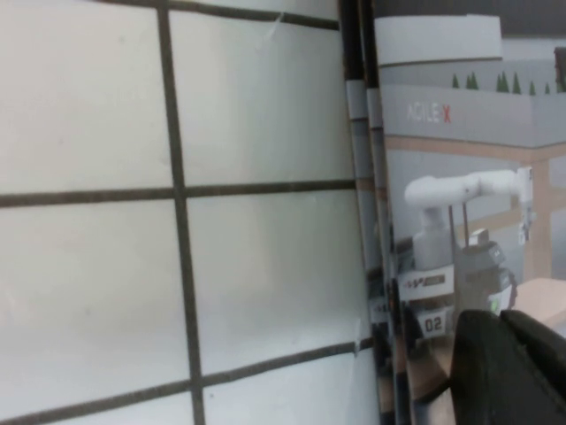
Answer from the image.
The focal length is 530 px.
**Give the depth of point (105, 239) relative to the camera. (Unit: m) Leave out the unit.**
0.144

**Give me the direct distance from point (105, 239) to point (46, 23). (Unit: m) Leave out the unit.**
0.057

**the depth at point (14, 301)? (Unit: m) Leave out the unit.**
0.135

**how far away is point (240, 67) from the camera in this shot
(Unit: m) Leave out the unit.**
0.162

**Ranking point (200, 347) and point (46, 23) by distance from the camera, which comes out farther?**
point (200, 347)

